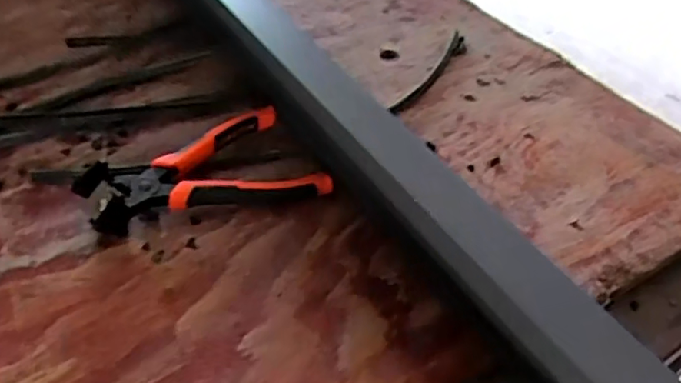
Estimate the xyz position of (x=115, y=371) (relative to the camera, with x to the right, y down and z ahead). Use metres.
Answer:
(-0.123, 0.098, 0.332)

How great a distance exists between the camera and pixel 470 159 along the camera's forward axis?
19.48 inches

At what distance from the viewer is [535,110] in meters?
0.56

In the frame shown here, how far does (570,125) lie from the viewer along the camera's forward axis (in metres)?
0.54

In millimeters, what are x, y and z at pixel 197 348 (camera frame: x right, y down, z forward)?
(-82, 90, 350)

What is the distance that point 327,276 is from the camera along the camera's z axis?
397 millimetres

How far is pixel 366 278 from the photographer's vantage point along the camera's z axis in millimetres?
397

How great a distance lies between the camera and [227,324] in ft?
1.20

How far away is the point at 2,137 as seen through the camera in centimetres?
45.7

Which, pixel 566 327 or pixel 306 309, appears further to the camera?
pixel 306 309

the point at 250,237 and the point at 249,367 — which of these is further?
the point at 250,237

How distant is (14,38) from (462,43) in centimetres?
43.7

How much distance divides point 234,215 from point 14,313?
0.15 m

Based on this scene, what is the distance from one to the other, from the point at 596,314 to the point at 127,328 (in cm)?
25.7

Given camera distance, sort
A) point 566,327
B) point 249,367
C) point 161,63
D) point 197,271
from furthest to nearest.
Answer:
point 161,63 → point 197,271 → point 249,367 → point 566,327

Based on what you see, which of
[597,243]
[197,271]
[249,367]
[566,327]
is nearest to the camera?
[566,327]

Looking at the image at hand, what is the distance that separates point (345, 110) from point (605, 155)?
24.7cm

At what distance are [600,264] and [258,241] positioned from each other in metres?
0.24

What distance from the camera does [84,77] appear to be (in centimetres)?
53.1

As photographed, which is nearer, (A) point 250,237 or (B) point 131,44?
(A) point 250,237

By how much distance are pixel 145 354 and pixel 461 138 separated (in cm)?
30.6

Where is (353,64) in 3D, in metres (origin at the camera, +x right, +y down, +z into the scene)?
(0.012, -0.123, 0.590)

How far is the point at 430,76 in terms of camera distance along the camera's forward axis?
0.59 meters
